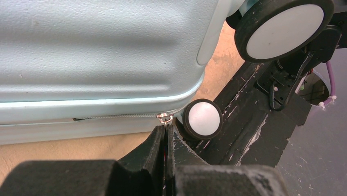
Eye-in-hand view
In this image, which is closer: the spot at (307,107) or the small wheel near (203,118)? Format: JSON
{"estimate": "small wheel near (203,118)"}
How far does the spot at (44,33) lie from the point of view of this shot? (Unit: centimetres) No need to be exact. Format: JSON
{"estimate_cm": 9}
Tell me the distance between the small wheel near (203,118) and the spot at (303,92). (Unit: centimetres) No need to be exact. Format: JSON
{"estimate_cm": 26}
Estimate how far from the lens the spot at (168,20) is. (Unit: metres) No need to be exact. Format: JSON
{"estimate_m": 0.09}
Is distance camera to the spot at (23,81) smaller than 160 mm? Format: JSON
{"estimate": true}
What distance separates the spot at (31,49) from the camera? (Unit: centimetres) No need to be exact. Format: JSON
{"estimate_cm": 9}
